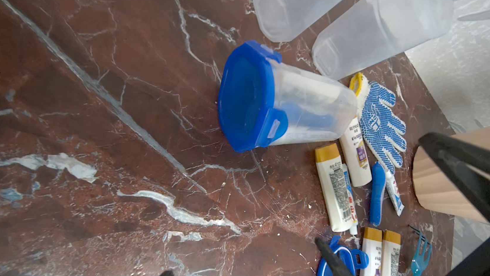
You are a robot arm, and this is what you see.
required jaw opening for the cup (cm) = 8
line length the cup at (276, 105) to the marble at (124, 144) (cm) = 13
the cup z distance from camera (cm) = 16
